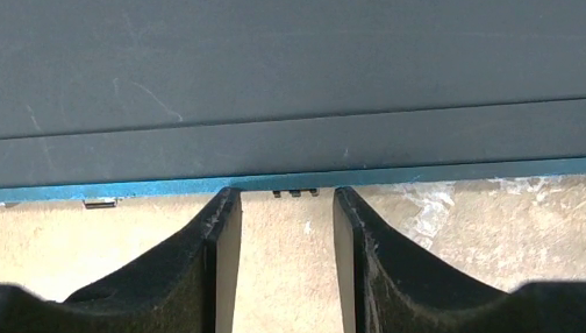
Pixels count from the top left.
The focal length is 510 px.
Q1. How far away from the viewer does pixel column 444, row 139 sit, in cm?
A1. I'd estimate 13.5cm.

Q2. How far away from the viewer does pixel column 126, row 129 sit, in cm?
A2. I'd estimate 14.9cm.

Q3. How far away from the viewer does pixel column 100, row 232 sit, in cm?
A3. I'd estimate 20.7cm.

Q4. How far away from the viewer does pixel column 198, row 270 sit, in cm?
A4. I'd estimate 8.5cm.

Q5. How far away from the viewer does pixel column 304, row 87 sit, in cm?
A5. I'd estimate 13.8cm.

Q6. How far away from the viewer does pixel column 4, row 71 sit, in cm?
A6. I'd estimate 15.0cm.

